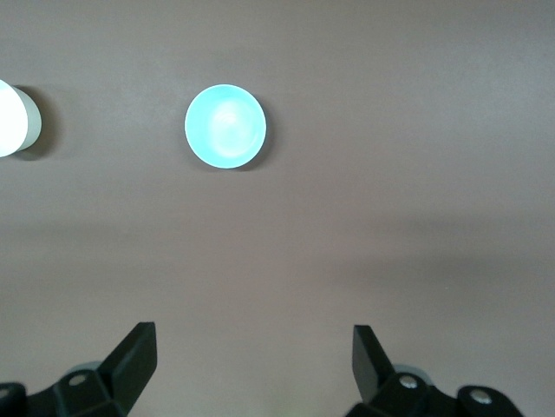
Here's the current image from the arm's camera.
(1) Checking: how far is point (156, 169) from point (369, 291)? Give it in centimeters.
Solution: 40.8
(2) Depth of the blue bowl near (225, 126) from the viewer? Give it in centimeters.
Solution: 52.2
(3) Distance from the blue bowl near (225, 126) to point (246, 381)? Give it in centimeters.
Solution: 45.3
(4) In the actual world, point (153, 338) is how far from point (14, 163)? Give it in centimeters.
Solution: 57.3
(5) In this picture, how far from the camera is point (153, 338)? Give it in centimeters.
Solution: 14.7
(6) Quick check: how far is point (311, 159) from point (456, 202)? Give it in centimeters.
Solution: 24.2
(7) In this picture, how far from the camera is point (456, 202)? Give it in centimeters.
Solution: 53.4
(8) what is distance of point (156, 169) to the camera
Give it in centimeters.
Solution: 54.4
